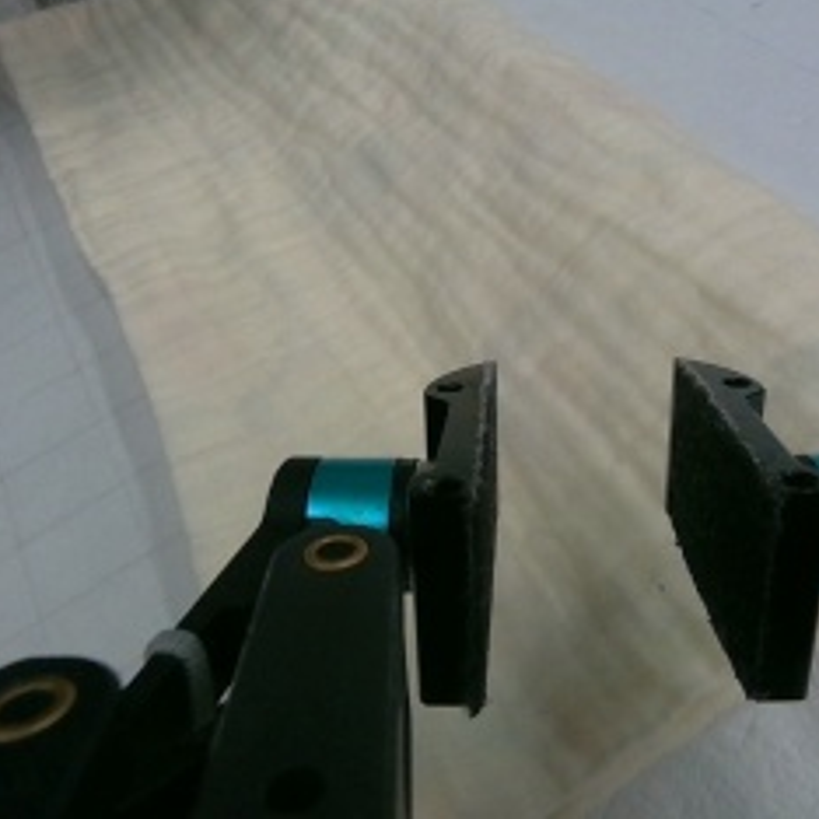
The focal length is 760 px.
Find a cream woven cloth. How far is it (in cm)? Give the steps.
Position in the image: (379, 204)
Edges: (194, 543), (663, 122)
Size in the image = sqrt((663 - 194)^2 + (543 - 122)^2) = 630 px
Real size ≈ 15.0 cm
Distance from the camera = focal length * real size / size in the image = 760 * 15.0 / 630 = 18.1 cm
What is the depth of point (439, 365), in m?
0.17
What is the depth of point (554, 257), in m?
0.18
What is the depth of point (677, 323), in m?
0.16
